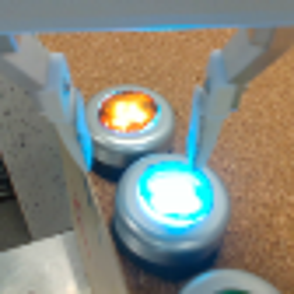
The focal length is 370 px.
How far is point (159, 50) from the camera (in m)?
0.382
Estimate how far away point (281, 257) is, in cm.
23.1
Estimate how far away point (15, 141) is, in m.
1.249
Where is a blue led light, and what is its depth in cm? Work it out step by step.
Position in the image: (173, 194)
Endpoints: (150, 168), (202, 219)
Size in pixels = √((202 - 150)² + (219 - 168)²) = 73 px
Actual size ≈ 4.2 cm
Depth = focal length · actual size / size in pixels = 370 · 4.2 / 73 = 21.3 cm
